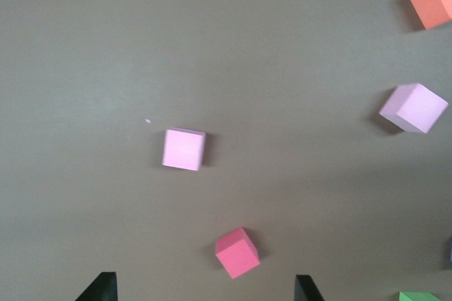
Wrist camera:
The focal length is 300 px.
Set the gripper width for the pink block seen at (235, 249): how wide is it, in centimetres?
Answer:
6.6 centimetres
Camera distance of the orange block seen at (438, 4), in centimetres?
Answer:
47.4 centimetres
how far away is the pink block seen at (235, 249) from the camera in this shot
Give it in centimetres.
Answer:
55.5 centimetres
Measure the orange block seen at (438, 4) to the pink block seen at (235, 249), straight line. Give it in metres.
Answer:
0.522 metres
